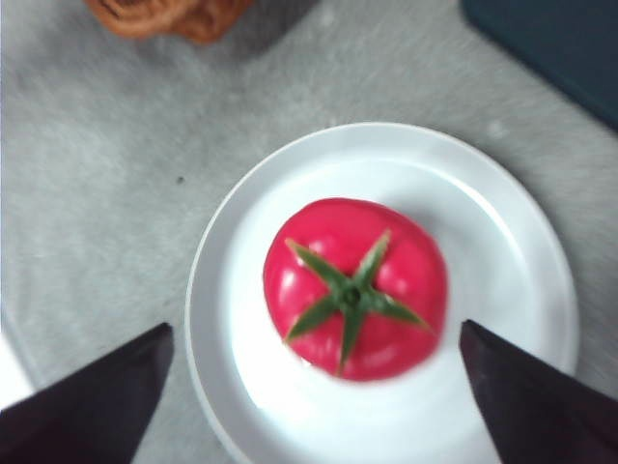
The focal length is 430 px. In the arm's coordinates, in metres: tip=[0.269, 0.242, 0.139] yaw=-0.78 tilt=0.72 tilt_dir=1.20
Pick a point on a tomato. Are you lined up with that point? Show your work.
Tomato: at (355, 288)
Going straight down, the gripper lands at: (355, 340)
Gap right in the image ≈ 0.000 m
Gap up in the image ≈ 0.020 m
Image right, in the arm's axes = (cos(yaw), sin(yaw)) = (cos(-0.78), sin(-0.78)) = (0.711, -0.703)
Image up, in the arm's axes = (-sin(yaw), cos(yaw)) = (0.703, 0.711)
Move = gap right × image right + gap up × image up = 0.000 × (0.711, -0.703) + 0.020 × (0.703, 0.711) = (0.014, 0.014) m
Goal = tip + move = (0.269, 0.242) + (0.014, 0.014) = (0.283, 0.256) m
Distance to move = √(0.014² + 0.014²) = 0.01980 m
Lined up (within 0.02 m)? 0.01980 < 0.02, so yes
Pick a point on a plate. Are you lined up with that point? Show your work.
Plate: at (502, 232)
Going straight down, the gripper lands at: (355, 340)
Gap right in the image ≈ 0.059 m
Gap up in the image ≈ 0.053 m
Image right, in the arm's axes = (cos(yaw), sin(yaw)) = (cos(-0.78), sin(-0.78)) = (0.711, -0.703)
Image up, in the arm's axes = (-sin(yaw), cos(yaw)) = (0.703, 0.711)
Move = gap right × image right + gap up × image up = 0.059 × (0.711, -0.703) + 0.053 × (0.703, 0.711) = (0.079, -0.004) m
Goal = tip + move = (0.269, 0.242) + (0.079, -0.004) = (0.348, 0.238) m
Distance to move = √(0.079² + (-0.004)²) = 0.079 m
Lined up (within 0.02 m)? 0.079 ≥ 0.02, so no
